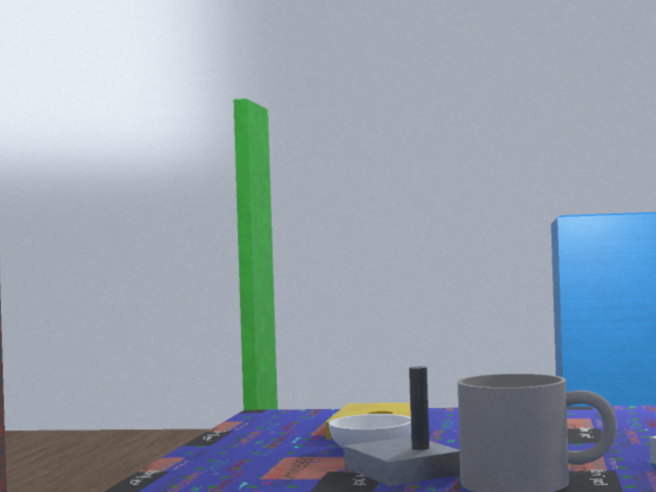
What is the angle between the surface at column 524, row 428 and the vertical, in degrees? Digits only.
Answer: 0
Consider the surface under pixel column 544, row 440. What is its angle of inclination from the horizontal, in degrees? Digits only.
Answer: 90
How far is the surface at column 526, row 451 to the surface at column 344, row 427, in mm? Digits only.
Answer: 210
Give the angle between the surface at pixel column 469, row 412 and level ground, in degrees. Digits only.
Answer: 90
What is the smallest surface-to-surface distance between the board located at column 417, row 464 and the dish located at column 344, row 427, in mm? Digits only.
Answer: 20
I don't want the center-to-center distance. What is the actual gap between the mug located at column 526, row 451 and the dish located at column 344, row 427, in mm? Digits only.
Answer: 105
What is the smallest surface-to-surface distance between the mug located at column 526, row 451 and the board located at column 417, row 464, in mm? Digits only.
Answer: 8
